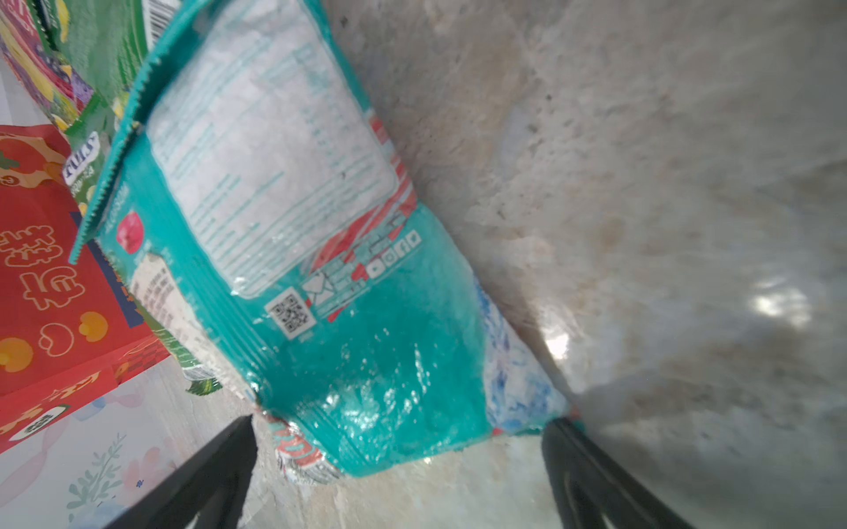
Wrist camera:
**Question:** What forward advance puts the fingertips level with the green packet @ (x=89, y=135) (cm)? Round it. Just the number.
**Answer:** 10

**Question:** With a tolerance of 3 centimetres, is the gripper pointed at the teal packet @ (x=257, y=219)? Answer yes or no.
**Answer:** no

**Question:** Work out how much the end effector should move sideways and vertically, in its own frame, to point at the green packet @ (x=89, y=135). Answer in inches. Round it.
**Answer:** left: 6, up: 3

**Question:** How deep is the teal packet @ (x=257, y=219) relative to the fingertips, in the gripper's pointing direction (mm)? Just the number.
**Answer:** 13

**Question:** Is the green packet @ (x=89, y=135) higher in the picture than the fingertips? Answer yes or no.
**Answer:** yes

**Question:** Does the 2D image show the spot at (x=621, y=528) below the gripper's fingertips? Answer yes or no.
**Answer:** yes

